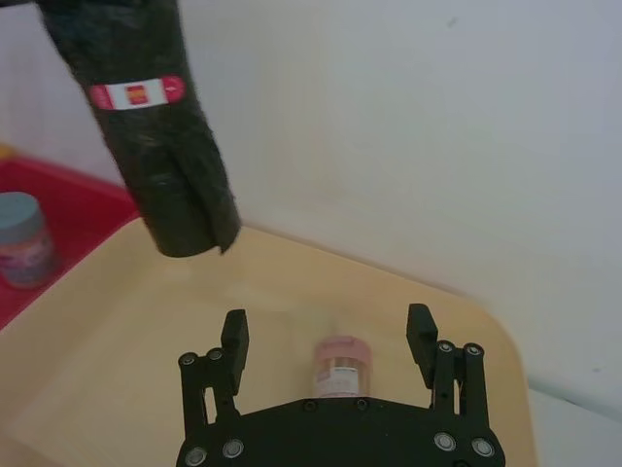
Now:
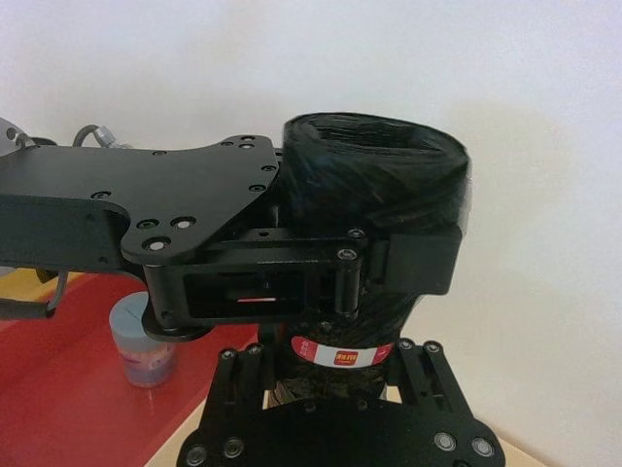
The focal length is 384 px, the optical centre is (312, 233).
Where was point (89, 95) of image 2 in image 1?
out of view
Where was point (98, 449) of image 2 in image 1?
out of view
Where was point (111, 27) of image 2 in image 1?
out of view
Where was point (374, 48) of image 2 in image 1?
out of view
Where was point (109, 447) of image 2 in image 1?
out of view
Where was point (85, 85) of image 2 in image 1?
out of view
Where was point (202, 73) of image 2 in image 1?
out of view
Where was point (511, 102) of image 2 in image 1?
out of view
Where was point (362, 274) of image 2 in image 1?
on the gripper
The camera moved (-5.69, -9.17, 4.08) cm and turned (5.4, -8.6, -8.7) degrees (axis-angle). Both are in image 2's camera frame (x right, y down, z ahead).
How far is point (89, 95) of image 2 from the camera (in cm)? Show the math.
Match in image 1: out of view, so can't triangulate
Depth by eye ≈ 38.8 cm
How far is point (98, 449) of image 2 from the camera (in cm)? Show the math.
Match in image 1: out of view, so can't triangulate
Depth by eye ≈ 30.3 cm
